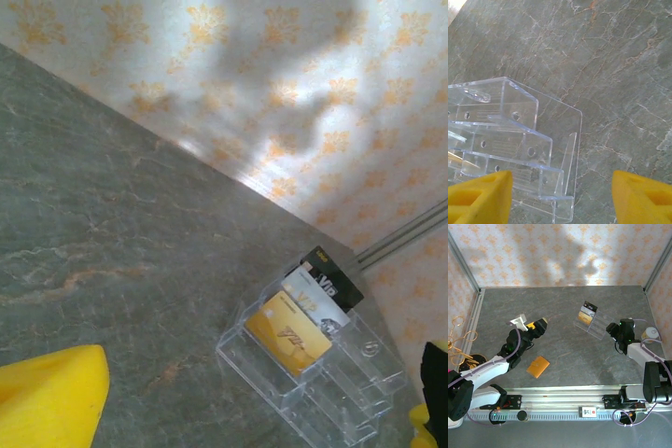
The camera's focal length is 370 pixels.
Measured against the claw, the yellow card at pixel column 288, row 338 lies right.
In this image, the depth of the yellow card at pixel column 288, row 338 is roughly 0.395 m.
